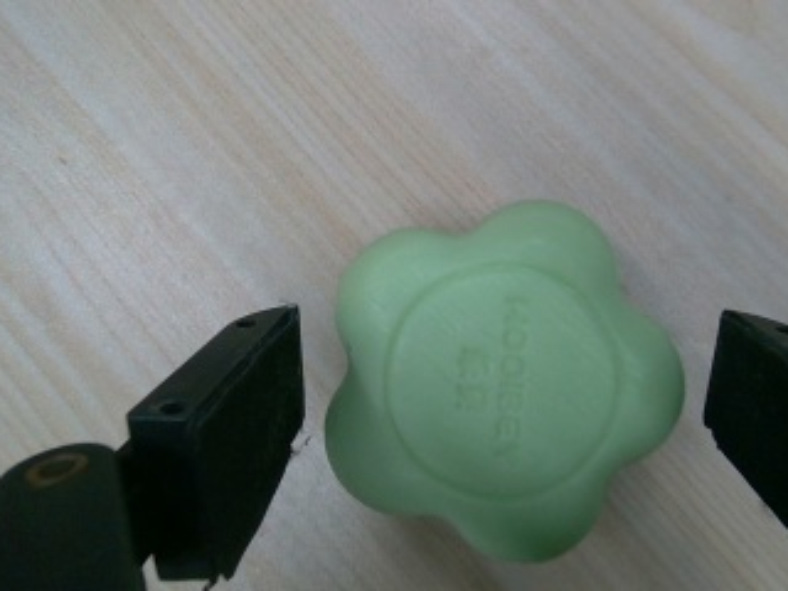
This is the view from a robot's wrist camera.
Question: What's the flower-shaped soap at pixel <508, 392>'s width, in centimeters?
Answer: Just about 5.9 centimeters.

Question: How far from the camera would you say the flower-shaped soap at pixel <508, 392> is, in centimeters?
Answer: Roughly 9.1 centimeters.

